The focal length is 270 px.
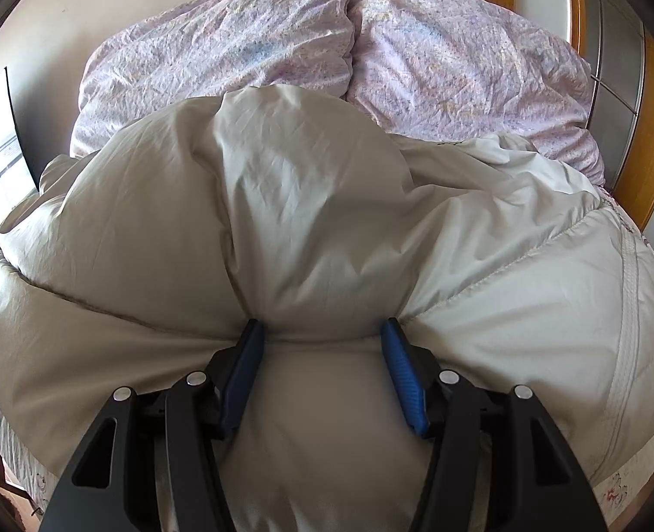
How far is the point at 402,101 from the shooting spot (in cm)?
33.5

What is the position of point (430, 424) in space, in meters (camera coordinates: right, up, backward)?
(0.029, -0.045, -0.062)

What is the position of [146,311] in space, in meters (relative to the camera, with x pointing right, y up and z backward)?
(-0.070, -0.018, -0.086)

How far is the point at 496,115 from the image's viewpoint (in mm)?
314

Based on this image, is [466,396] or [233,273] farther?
[233,273]

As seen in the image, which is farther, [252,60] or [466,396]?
[252,60]

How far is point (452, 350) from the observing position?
0.104 m

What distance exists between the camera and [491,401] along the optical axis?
0.065 m

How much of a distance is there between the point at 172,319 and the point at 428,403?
97 mm

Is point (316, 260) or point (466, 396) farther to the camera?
point (316, 260)

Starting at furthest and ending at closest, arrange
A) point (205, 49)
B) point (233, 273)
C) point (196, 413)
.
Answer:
point (205, 49) > point (233, 273) > point (196, 413)

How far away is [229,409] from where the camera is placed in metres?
0.067

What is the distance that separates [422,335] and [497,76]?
427mm

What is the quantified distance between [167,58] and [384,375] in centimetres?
55.7

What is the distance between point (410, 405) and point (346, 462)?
0.096 feet

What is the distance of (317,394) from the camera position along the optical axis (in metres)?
0.096

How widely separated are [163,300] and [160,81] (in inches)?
18.63

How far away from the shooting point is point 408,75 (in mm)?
310

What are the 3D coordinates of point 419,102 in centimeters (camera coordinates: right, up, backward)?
(13.9, 24.4, -32.7)

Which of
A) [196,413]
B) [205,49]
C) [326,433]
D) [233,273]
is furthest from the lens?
[205,49]

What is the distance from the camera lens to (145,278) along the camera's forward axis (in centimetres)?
8.5

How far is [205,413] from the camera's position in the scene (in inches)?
2.41

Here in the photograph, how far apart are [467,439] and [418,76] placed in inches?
16.93
